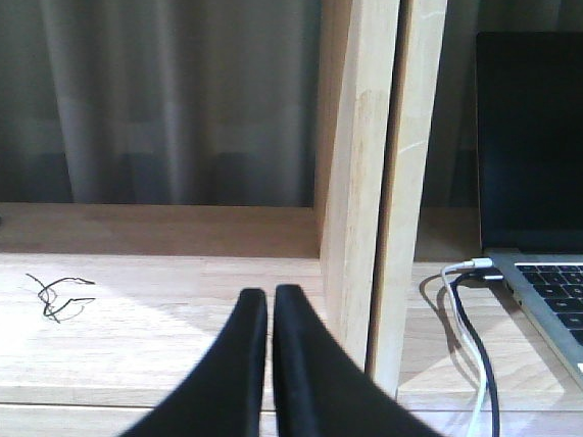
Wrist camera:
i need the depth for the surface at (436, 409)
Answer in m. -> 0.354
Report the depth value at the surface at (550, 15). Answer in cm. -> 59.1
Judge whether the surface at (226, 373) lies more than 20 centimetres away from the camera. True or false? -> False
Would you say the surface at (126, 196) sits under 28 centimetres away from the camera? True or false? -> False
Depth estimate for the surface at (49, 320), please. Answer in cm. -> 39.6
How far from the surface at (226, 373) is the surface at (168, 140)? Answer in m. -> 0.578
